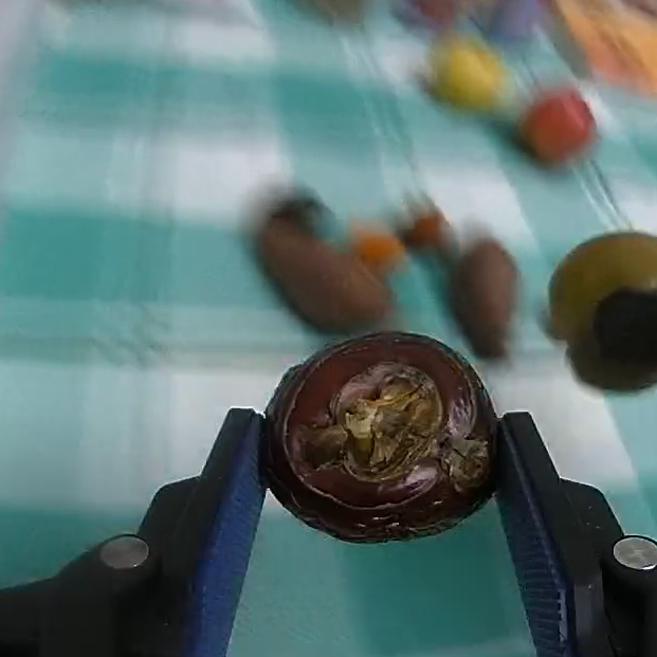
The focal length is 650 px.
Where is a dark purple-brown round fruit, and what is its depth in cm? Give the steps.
Location: (381, 431)
Edge pixels: (269, 436), (494, 436)
Apparent span = 494 - 269 = 225 px
Physical span ≈ 4.2 cm
Depth = focal length × physical span / apparent span = 650 × 4.2 / 225 = 12.1 cm
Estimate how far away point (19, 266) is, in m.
0.308
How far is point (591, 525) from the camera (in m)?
0.090
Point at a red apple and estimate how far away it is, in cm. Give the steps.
Location: (557, 125)
Edge pixels: (537, 97), (576, 154)
Apparent span = √((576 - 537)² + (154 - 97)²) = 69 px
Physical span ≈ 5.4 cm
Depth = focal length × physical span / apparent span = 650 × 5.4 / 69 = 50.9 cm
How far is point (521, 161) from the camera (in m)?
0.517
